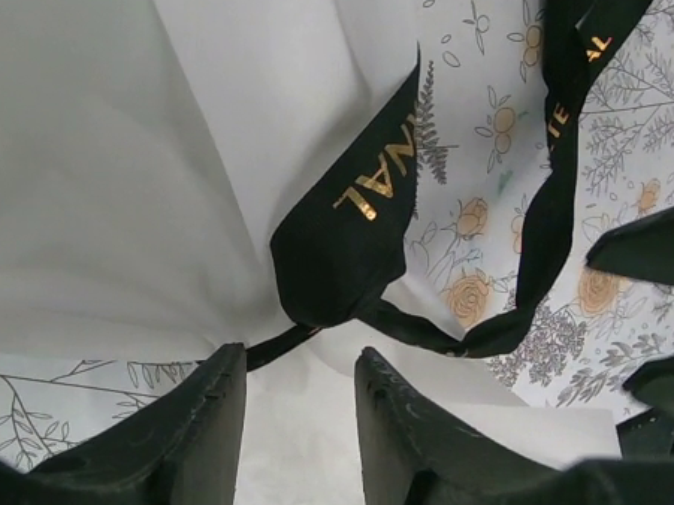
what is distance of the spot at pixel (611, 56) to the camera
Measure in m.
Somewhere near 0.278 m.

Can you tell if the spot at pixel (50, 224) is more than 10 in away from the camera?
nope

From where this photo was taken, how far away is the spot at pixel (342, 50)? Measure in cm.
Looks like 16.0 cm.

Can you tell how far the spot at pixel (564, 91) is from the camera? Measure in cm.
Its depth is about 26.7 cm.

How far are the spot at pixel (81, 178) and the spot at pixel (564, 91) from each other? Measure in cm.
It's about 20.8 cm.

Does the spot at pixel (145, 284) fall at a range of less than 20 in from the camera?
yep

